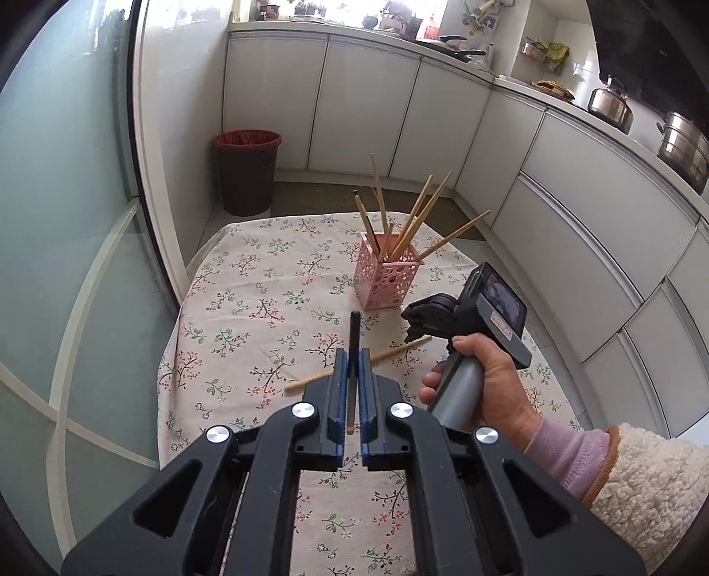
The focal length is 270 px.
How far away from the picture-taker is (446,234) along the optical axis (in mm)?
1178

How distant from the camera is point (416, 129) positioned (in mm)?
1098

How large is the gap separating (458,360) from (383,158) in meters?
1.21

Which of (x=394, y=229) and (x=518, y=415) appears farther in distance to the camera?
(x=394, y=229)

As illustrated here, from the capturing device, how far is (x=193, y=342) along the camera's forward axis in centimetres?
33.1

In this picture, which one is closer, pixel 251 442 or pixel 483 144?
pixel 251 442

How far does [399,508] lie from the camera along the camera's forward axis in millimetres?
237

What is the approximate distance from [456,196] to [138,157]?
1.52 meters

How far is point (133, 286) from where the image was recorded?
0.822ft

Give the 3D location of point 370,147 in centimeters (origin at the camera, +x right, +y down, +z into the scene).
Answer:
(7.5, -66.3, 114.6)

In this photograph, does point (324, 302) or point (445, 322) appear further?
point (324, 302)

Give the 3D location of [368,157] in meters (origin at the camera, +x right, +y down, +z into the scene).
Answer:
(0.066, -0.630, 1.189)

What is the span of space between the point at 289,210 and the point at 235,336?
81.2 cm

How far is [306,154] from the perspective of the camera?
3.668 ft

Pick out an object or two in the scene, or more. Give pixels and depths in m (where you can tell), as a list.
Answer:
- dark chopstick (353, 350)
- worktop (248, 283): 0.429 m
- pink basket (386, 278): 0.395 m
- bin (247, 170): 0.843 m

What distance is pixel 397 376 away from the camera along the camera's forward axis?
1.192ft

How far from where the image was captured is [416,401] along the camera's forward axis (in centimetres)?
34.1

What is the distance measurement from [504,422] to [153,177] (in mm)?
455
